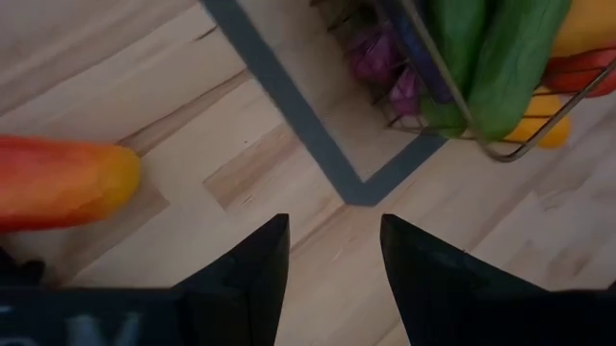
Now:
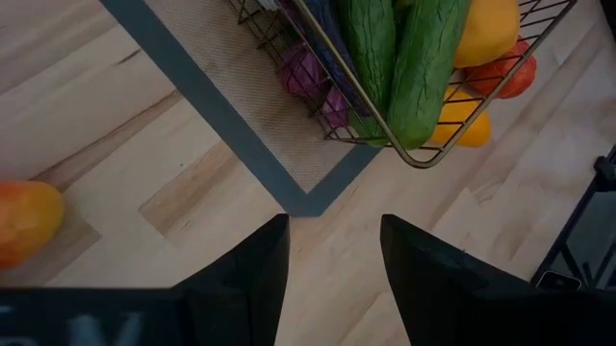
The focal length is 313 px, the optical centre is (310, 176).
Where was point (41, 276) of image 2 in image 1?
[116, 234]
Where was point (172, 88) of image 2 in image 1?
[243, 67]
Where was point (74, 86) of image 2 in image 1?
[156, 60]
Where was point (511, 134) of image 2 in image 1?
[590, 138]
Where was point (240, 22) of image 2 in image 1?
[312, 4]
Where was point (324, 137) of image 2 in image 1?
[385, 127]
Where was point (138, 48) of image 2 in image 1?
[215, 25]
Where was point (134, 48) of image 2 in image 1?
[211, 25]
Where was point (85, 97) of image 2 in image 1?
[164, 70]
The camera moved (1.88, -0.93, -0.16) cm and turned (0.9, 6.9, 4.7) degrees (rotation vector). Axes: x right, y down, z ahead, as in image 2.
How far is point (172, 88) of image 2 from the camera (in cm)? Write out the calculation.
Match in image 1: (243, 67)
Lens distortion: small
Corrected for the turn = (243, 67) rotated by (-0.9, -6.9, -4.7) degrees = (194, 76)
Disparity in x = 194 − 172 = 22 px
Pixels from centre = 194 − 310 = -116 px
Depth = (focal length × move right − pixels from centre × move ahead) ÷ disparity = (313 × 1.88 − (-116) × (-0.16)) ÷ 22 = (588.44 − 18.56) ÷ 22 = 569.88 ÷ 22 = 25.9 cm
